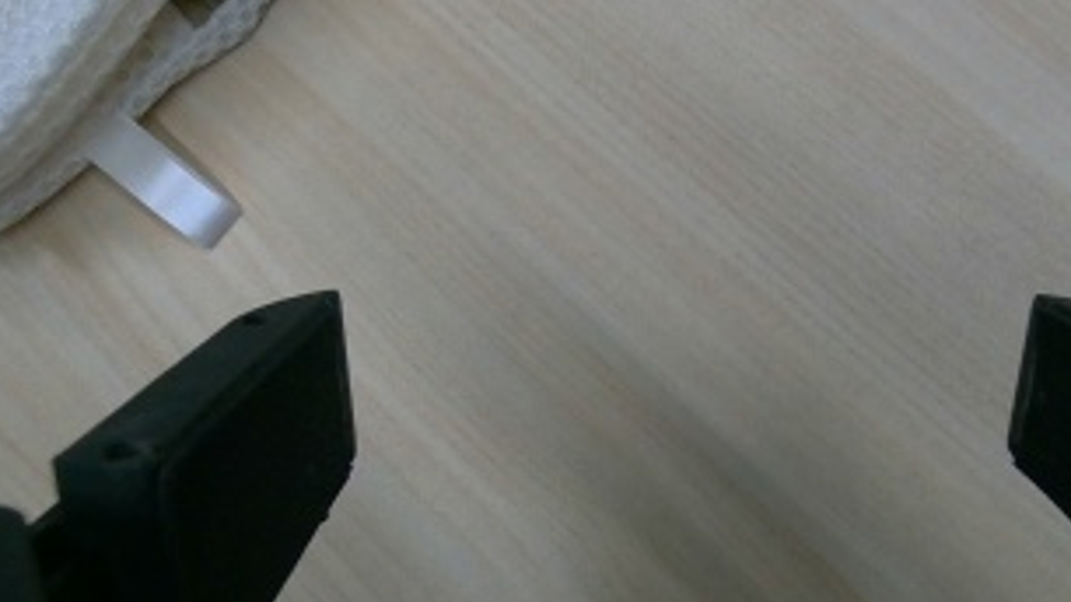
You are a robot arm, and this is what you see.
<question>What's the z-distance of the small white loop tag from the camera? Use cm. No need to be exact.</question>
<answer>16 centimetres.</answer>
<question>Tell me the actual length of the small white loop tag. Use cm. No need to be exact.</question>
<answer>3 centimetres.</answer>
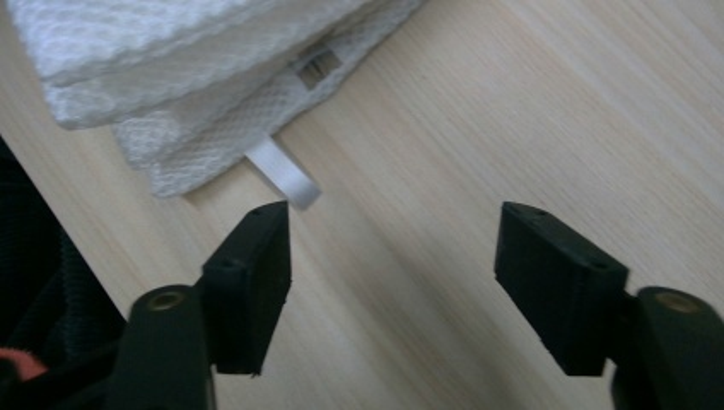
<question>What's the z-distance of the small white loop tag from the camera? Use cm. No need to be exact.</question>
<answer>14 centimetres.</answer>
